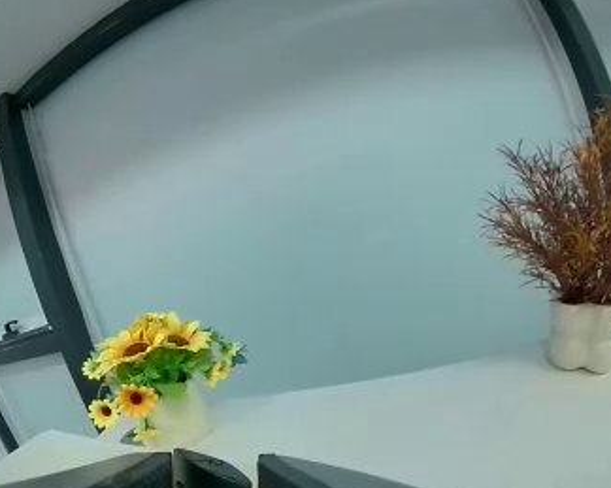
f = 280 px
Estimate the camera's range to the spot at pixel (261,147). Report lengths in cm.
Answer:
Approximately 70.6 centimetres.
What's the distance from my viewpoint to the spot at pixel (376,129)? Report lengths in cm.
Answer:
70.0 centimetres, roughly.
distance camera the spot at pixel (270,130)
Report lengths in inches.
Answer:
I'd estimate 27.7 inches.
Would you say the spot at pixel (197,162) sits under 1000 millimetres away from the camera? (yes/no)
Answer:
yes
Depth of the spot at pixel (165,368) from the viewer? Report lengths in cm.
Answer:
About 26.4 centimetres.
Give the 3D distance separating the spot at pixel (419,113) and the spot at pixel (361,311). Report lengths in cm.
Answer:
I'd say 49.3 centimetres.
